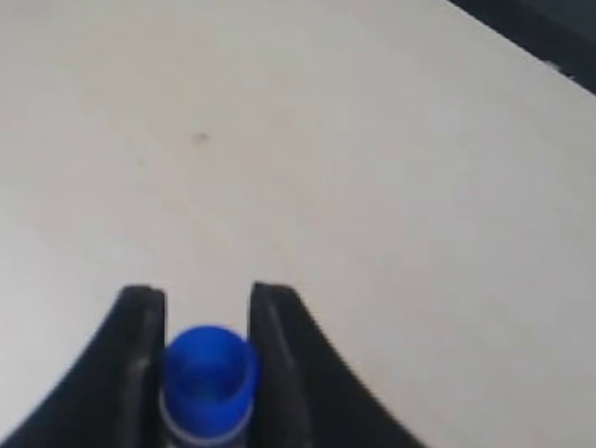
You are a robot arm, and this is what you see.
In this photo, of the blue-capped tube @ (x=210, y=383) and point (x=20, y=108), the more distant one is point (x=20, y=108).
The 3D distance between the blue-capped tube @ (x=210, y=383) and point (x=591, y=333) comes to 264 millimeters.
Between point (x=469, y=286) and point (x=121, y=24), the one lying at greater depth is point (x=121, y=24).
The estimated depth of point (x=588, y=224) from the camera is 386 millimeters.
